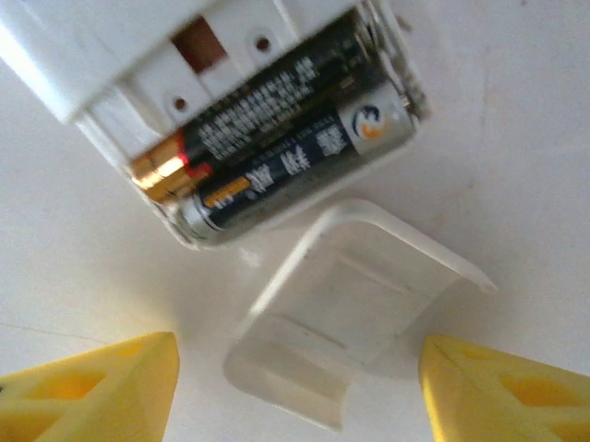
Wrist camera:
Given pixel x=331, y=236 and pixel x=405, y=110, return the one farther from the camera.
pixel x=331, y=236
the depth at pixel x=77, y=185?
76mm
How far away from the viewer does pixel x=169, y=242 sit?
81mm
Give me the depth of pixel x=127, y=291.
88mm
